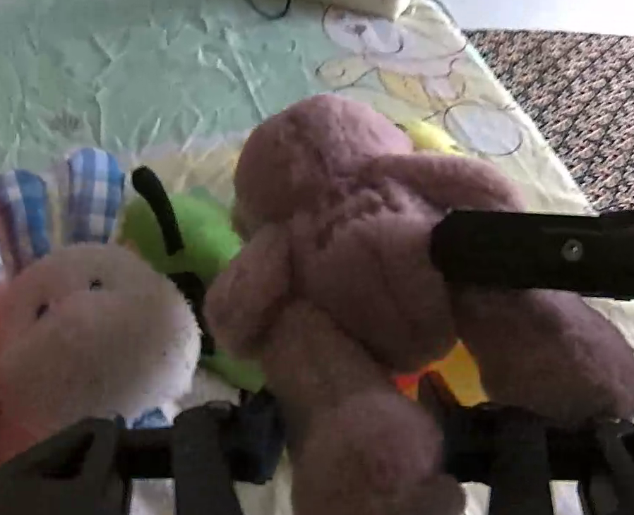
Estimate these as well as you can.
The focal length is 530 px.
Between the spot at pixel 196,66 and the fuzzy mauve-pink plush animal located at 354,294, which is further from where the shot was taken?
the spot at pixel 196,66
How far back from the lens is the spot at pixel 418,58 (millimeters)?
~455 millimeters
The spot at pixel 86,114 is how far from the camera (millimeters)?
~381 millimeters
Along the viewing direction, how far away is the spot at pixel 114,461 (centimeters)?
~7.9 centimeters
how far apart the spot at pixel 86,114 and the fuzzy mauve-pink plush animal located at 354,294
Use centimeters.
~35.0 centimeters
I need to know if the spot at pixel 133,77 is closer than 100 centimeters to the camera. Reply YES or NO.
YES
